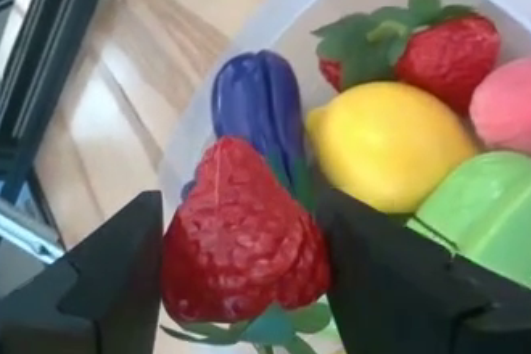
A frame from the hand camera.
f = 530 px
Is the red strawberry located at 243,238 skinnier than 3 inches? Format: JSON
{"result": true}

Moving the red strawberry located at 243,238 horizontally to reach the lemon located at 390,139: right or left? Format: JSON
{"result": "right"}

With respect to the camera, is the lemon moved farther or closer when it's brought to the red strawberry located at 243,238? Format: JSON
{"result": "closer"}

On the screen, which way vertically is the lemon from the red strawberry located at 243,238? Up or down? Format: JSON
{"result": "up"}

